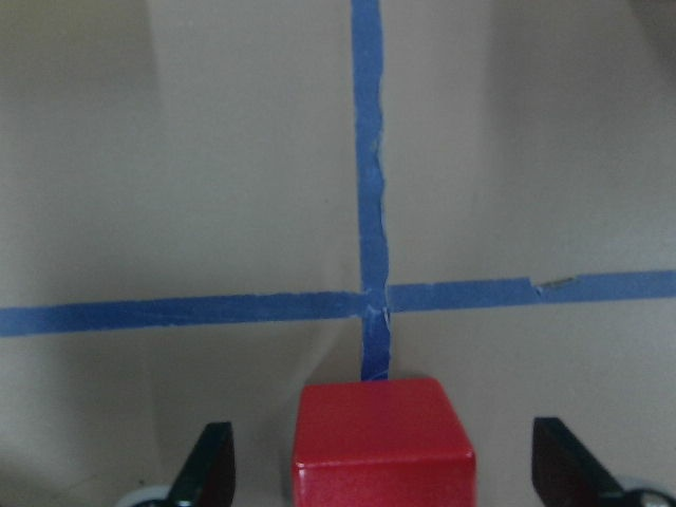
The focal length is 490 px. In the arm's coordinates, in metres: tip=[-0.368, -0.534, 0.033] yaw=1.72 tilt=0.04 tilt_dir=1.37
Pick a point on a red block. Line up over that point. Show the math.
Red block: pixel (378, 444)
Going straight down, the gripper lands at: (378, 430)
Offset right in the image ≈ 0.000 m
Offset up in the image ≈ -0.003 m
Image right, in the arm's axes = (cos(yaw), sin(yaw)) = (cos(1.72), sin(1.72)) = (-0.149, 0.989)
Image up, in the arm's axes = (-sin(yaw), cos(yaw)) = (-0.989, -0.149)
Move = offset right × image right + offset up × image up = 0.000 × (-0.149, 0.989) + (-0.003) × (-0.989, -0.149) = (0.003, 0.000) m
New position = tip + move = (-0.368, -0.534) + (0.003, 0.000) = (-0.365, -0.534) m
Length of the move = √(0.003² + 0.000²) = 0.003 m
Lined up before the move (within 0.02 m)? 0.003 < 0.02, so yes
